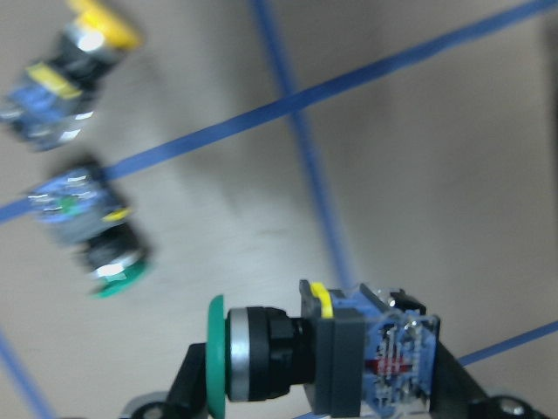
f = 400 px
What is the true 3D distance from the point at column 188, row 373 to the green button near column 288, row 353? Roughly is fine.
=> Approximately 3 cm.
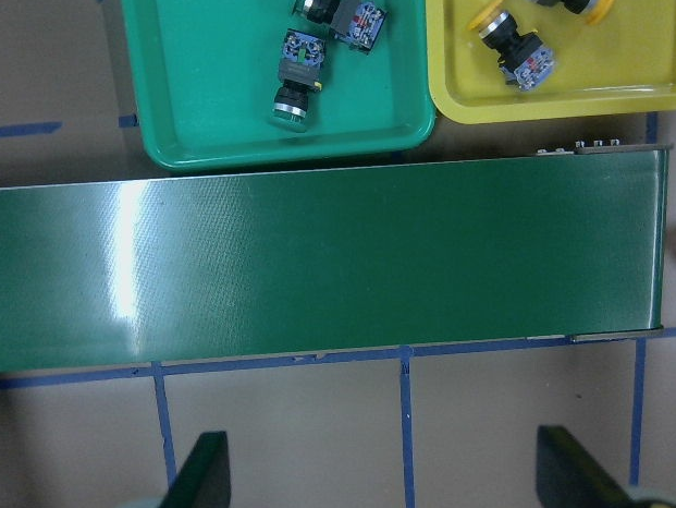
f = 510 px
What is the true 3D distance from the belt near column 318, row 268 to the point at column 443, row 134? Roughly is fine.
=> Approximately 17 cm.
